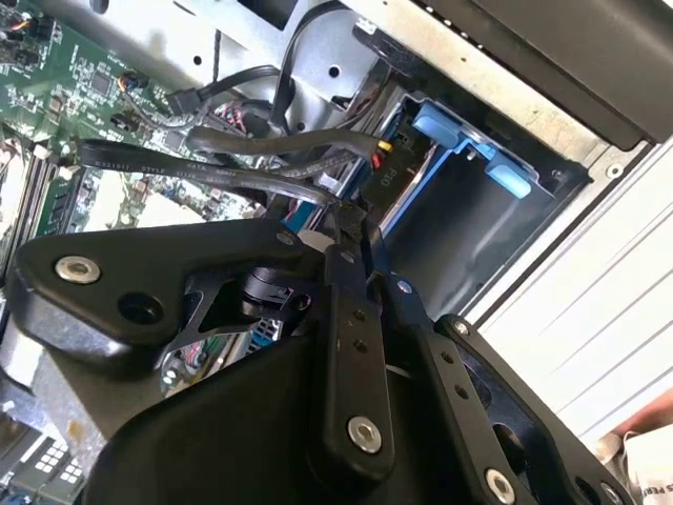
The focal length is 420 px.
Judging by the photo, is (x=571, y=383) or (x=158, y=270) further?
(x=571, y=383)

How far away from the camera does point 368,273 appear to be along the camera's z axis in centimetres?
12.7

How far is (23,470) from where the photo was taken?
0.318 meters

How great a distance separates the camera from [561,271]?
331mm

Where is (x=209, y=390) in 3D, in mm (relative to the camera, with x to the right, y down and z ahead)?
(-20, 23, 68)

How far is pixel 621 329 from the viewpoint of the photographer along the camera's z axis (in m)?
0.348

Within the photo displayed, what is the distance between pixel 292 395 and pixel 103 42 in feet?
0.998

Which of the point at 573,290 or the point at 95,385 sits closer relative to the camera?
the point at 95,385

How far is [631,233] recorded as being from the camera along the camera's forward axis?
12.26 inches

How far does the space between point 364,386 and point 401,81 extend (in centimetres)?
13.7

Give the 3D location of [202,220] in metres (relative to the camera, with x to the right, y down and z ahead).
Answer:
(-0.103, -0.024, 0.324)

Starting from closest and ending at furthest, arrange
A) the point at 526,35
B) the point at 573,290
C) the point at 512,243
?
1. the point at 526,35
2. the point at 512,243
3. the point at 573,290

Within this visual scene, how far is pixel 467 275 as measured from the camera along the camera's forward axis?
19.0 cm

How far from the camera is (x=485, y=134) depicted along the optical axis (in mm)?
144

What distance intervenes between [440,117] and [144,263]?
0.109m

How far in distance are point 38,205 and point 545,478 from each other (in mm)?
366

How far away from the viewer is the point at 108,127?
0.962ft

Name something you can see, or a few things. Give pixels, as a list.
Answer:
- black wire (227, 142)
